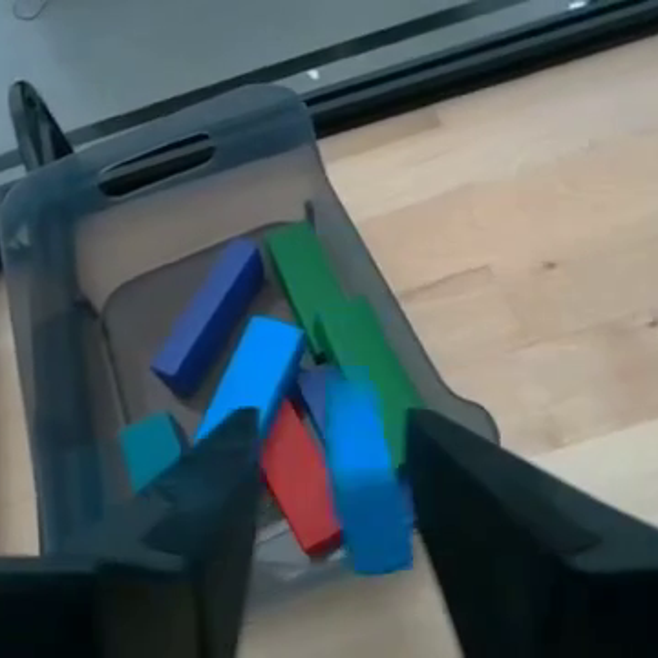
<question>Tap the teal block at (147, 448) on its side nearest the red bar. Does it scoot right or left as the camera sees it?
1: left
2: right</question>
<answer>1: left</answer>
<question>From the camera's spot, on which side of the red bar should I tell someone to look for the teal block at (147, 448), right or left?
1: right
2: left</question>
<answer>2: left</answer>
